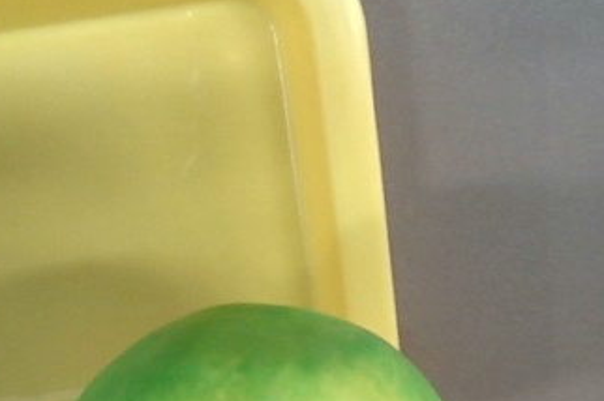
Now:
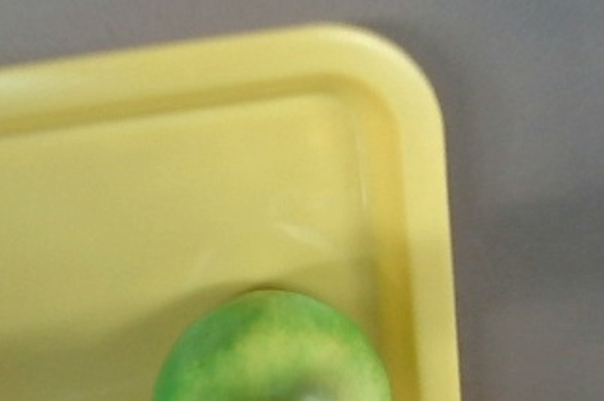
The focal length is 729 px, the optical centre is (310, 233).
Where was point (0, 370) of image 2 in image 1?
out of view
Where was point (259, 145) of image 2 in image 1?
[160, 61]
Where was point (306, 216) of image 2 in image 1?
[217, 145]
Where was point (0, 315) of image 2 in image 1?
out of view
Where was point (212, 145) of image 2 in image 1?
[106, 61]
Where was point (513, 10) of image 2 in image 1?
out of view
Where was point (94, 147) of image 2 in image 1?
out of view
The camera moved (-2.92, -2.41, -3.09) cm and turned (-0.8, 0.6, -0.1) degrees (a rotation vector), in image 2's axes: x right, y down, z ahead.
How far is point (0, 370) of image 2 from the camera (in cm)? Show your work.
Same point in image 1: out of view, so can't triangulate
Depth ~ 26.7 cm
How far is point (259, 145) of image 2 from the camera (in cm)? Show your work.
Same point in image 1: (160, 61)
Lens distortion: small
Corrected for the turn = (160, 61) rotated by (0.8, -0.6, 0.1) degrees = (152, 50)
Disparity in x = 152 - 259 = -107 px
Pixels from centre = 152 - 310 = -158 px
Depth = (focal length * move right - pixels from centre * move ahead) / disparity = (729 * (-2.92) - (-158) * (-3.09)) / (-107) = (-2128.68 - 488.22) / (-107) = -2616.9 / (-107) = 24.5 cm
